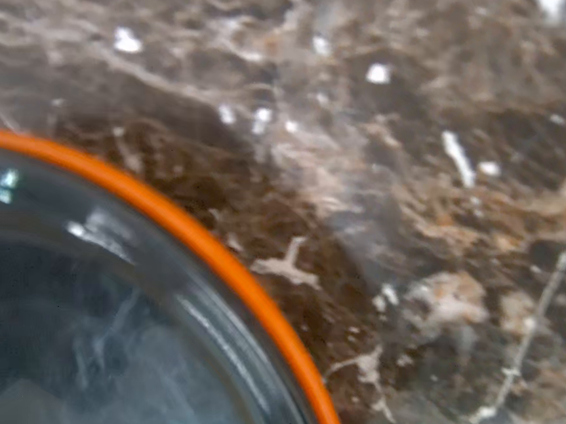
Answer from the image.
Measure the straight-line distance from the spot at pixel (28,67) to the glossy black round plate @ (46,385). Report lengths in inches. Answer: 2.8 in
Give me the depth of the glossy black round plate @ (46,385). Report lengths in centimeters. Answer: 11.6 cm
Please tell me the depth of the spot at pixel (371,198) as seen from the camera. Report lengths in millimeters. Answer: 87 mm
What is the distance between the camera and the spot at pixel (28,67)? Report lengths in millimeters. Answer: 106 mm
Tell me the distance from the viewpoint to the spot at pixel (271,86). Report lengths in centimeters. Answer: 8.8 cm
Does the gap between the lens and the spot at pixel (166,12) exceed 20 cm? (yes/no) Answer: no
